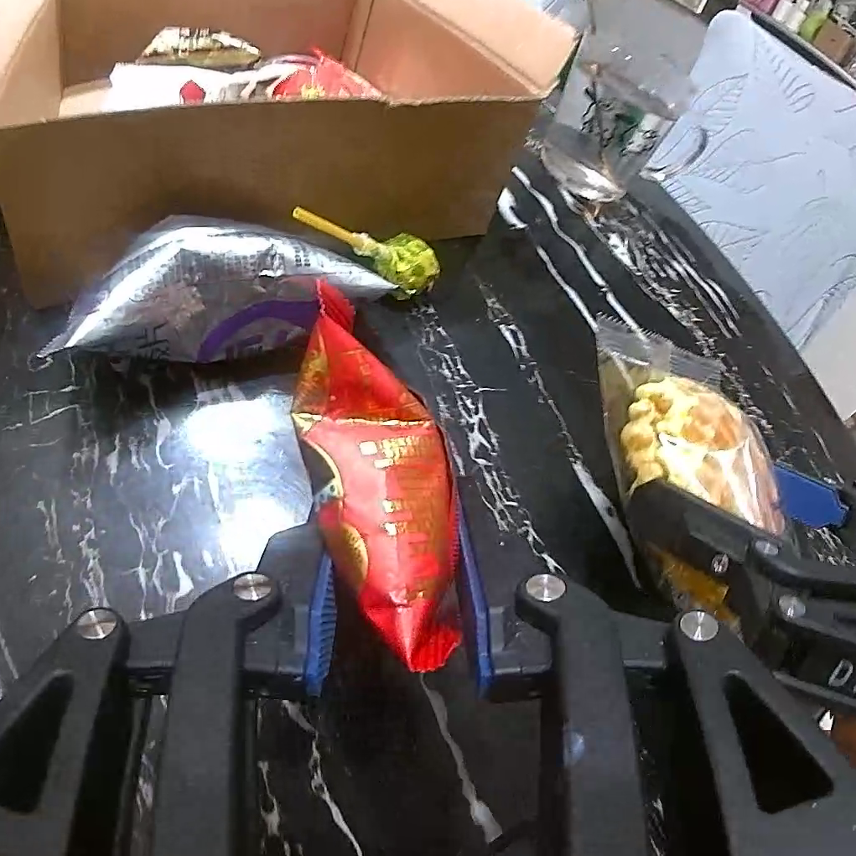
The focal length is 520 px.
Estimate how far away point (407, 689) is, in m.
0.13
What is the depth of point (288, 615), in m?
0.08
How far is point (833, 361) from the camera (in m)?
0.50
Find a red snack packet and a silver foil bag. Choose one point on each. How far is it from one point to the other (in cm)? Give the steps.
Red snack packet: at (387, 505), depth ~ 8.6 cm
Silver foil bag: at (196, 289), depth ~ 15.9 cm
Offset across the image ~ 7.9 cm
Depth offset = 15.9 - 8.6 = 7.3 cm
Total distance = sqrt(offset across the image**2 + depth offset**2) = sqrt(7.9**2 + 7.3**2) = 10.8 cm
